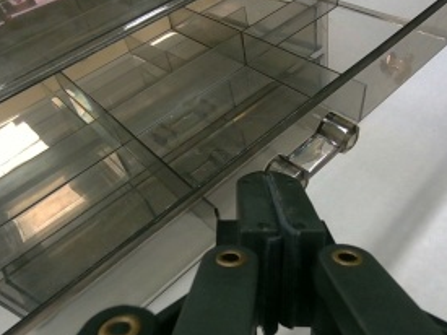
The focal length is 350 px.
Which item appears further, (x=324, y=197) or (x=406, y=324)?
(x=324, y=197)

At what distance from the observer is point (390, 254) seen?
7.04 inches

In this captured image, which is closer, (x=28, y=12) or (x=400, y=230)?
(x=400, y=230)

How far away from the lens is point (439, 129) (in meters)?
0.23

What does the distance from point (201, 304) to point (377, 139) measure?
0.21 m

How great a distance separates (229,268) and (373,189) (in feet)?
0.55

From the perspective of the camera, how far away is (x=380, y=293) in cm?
5.9

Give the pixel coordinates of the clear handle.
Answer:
[324,142]

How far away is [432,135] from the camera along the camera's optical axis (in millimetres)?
226

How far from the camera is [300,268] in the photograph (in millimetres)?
75

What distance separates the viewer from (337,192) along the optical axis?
21.4cm

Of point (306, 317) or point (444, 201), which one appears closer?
point (306, 317)

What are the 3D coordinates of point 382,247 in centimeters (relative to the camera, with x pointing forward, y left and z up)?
(18.3, -8.5, -4.3)

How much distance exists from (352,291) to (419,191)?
171 millimetres

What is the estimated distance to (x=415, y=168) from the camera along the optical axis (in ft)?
0.70

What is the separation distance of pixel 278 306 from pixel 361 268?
0.02 meters

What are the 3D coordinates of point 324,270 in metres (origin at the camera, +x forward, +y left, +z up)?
(0.066, -0.019, -0.020)

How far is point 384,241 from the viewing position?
0.607ft
